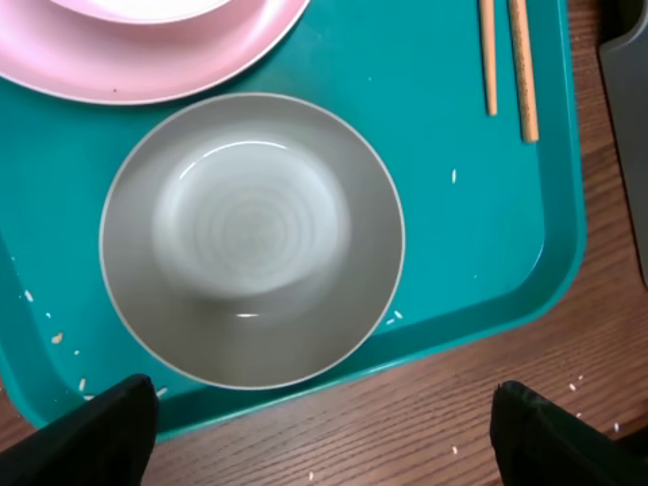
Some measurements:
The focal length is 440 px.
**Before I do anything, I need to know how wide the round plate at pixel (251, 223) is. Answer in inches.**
4.7 in

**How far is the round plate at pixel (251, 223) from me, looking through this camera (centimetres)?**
21.7 cm

